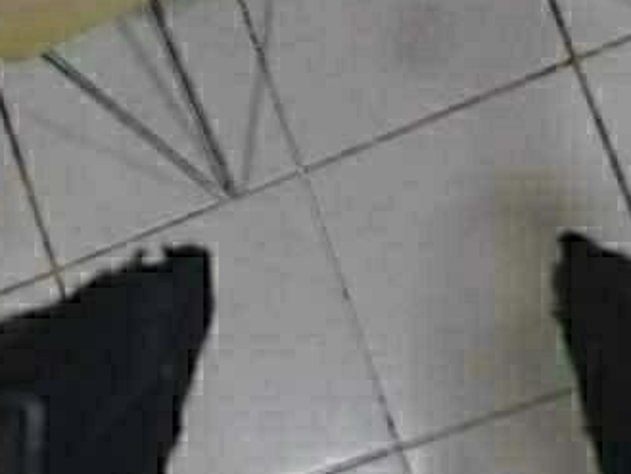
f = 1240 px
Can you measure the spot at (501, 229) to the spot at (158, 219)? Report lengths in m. 0.341m
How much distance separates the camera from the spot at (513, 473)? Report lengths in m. 1.147m
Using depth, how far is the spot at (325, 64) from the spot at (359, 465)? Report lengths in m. 0.384m
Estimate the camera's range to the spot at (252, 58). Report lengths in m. 1.208m
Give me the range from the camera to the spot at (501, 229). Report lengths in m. 1.146m
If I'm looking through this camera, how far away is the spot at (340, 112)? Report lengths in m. 1.187m
